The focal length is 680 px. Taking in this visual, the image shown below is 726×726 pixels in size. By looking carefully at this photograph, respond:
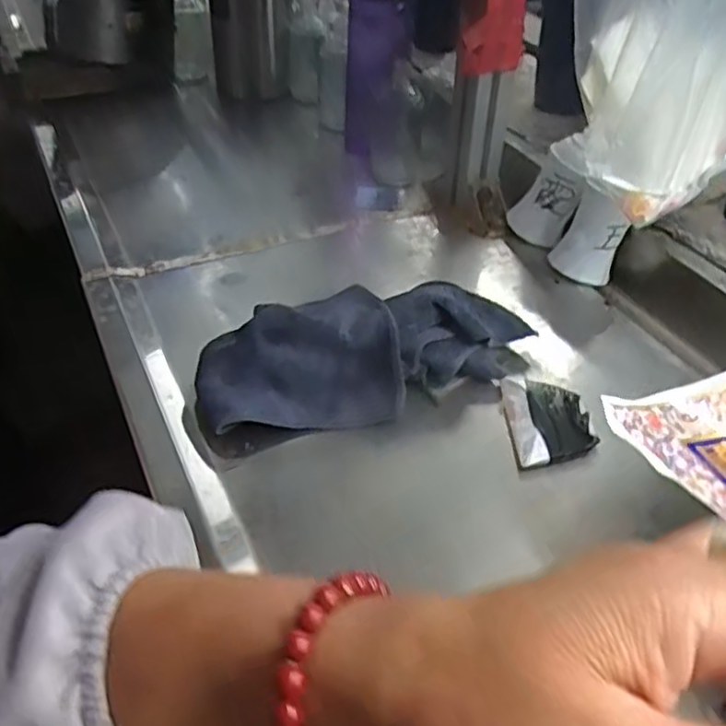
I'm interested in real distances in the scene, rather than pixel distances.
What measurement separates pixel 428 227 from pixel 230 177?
42.8 cm

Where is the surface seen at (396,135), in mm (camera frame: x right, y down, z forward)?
(40, -271, 808)

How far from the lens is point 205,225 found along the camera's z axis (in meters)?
1.104

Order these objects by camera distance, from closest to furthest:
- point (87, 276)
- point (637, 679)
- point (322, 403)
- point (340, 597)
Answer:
1. point (637, 679)
2. point (340, 597)
3. point (322, 403)
4. point (87, 276)

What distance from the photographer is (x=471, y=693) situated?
145 millimetres

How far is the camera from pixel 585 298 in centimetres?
62.9

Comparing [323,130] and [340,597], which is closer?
[340,597]

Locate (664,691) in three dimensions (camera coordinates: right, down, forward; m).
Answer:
(0.064, 0.070, 0.144)

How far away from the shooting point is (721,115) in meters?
0.438

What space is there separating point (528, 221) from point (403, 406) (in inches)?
11.37

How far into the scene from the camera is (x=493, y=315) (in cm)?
54.8

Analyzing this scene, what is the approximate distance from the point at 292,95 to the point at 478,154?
1.187ft

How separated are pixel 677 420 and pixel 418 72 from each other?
0.582 metres

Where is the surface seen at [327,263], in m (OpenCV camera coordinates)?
(-0.035, -0.100, 0.677)

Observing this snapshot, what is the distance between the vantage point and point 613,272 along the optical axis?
0.646 m

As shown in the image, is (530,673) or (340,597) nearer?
(530,673)

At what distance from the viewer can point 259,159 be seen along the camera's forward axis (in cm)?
100.5

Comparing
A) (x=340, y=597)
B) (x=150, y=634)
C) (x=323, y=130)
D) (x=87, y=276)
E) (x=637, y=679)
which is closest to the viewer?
(x=637, y=679)

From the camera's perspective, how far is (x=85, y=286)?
1.982 ft

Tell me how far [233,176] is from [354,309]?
583 mm

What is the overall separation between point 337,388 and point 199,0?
84.2cm

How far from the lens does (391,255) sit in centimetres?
68.2

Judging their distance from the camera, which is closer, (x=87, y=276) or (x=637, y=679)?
(x=637, y=679)
